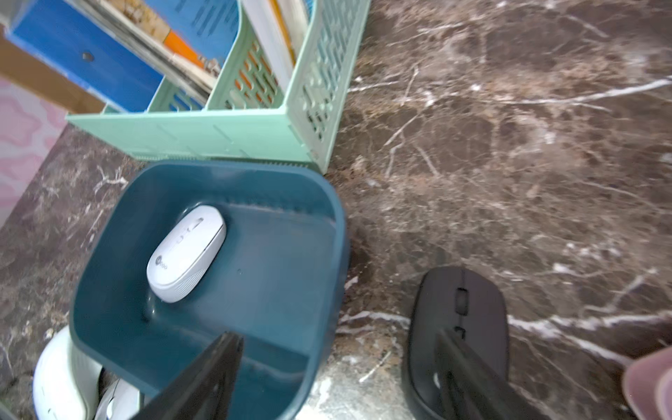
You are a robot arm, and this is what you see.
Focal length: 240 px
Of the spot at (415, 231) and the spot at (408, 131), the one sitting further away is the spot at (408, 131).
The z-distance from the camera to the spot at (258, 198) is twenty-five centimetres.
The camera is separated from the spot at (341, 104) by twenty-seven centimetres.
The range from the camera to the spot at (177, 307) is twenty-five centimetres.
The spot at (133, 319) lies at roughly twenty-four centimetres from the camera.
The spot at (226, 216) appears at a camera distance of twenty-seven centimetres.
